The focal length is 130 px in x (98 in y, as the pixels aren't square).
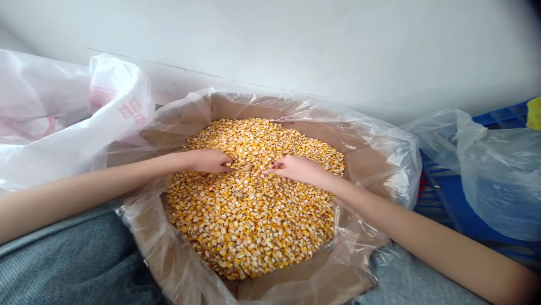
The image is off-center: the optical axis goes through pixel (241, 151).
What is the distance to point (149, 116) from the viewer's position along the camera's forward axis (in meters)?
0.241

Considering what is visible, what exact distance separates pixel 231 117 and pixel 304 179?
275 mm

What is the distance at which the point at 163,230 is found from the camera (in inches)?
6.85

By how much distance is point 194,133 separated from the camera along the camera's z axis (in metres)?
0.360

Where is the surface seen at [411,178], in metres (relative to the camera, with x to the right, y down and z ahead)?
(0.264, 0.055, 0.207)

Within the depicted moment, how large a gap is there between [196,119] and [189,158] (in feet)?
0.496

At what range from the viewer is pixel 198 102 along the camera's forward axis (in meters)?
0.278

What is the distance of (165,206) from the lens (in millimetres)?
255

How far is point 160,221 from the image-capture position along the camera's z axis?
0.180 metres

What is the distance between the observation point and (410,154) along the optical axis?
221 millimetres

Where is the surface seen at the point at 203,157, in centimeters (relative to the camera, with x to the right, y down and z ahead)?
(-6.8, 1.5, 24.0)

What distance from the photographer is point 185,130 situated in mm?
318

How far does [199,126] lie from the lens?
34.6cm

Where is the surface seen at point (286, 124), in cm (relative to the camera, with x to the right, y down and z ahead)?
(13.4, -10.5, 39.4)

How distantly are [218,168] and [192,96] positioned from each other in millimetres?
194
